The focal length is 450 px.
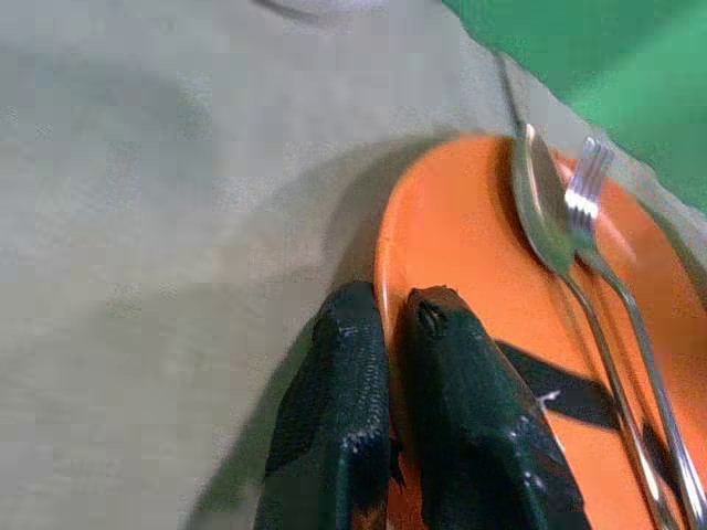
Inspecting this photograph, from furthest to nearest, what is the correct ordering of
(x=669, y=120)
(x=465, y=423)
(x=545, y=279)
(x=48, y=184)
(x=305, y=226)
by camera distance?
(x=669, y=120), (x=545, y=279), (x=305, y=226), (x=48, y=184), (x=465, y=423)

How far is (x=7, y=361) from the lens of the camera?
0.071 m

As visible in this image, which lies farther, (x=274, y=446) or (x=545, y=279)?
(x=545, y=279)

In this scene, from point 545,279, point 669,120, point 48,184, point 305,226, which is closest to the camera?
point 48,184

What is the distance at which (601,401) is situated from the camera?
138mm

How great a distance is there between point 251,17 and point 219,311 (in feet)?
0.325

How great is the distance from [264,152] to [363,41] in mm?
83

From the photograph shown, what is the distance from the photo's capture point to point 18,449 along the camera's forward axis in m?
0.067

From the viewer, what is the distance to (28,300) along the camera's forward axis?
7.6 cm

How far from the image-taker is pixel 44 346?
0.074m

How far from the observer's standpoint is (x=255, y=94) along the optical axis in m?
0.128

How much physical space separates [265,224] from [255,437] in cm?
5.0

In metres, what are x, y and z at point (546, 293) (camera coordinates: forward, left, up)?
(0.155, -0.065, -0.009)

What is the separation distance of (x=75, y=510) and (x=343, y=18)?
0.171 meters

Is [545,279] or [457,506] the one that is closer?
[457,506]

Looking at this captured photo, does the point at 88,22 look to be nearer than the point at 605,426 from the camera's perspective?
Yes

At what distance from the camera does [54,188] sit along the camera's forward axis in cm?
8.6

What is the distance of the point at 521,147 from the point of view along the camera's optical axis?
0.559 ft

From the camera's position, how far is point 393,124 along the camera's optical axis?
161 mm

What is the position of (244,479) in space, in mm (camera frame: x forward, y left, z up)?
(82, 21, -39)

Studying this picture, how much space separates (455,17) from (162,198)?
0.688 feet

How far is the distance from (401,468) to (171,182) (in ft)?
0.251

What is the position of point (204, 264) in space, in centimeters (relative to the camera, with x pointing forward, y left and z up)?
(9.7, 3.3, 0.1)
